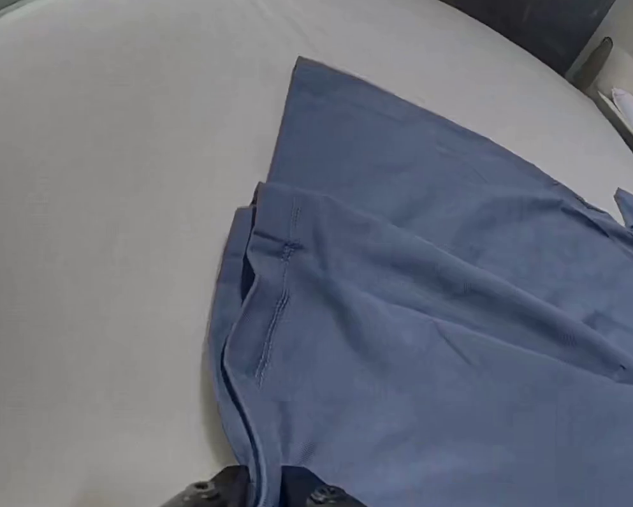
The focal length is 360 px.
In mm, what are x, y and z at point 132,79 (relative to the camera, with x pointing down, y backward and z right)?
(-139, -236, -133)

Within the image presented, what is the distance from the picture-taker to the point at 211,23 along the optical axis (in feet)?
1.066

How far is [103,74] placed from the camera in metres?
0.232

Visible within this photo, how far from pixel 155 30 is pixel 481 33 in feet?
3.065

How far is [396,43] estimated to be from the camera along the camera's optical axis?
44.9cm

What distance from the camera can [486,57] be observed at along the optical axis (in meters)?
0.638

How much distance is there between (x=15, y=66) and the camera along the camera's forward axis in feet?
0.709

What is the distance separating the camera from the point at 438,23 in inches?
26.76

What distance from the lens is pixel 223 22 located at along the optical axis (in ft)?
1.096

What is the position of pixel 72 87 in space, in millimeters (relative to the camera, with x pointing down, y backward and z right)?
(-135, -217, -175)

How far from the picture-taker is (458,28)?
2.453 feet

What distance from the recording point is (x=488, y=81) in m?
0.501

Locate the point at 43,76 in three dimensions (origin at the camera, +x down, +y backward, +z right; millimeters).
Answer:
(-156, -217, -209)
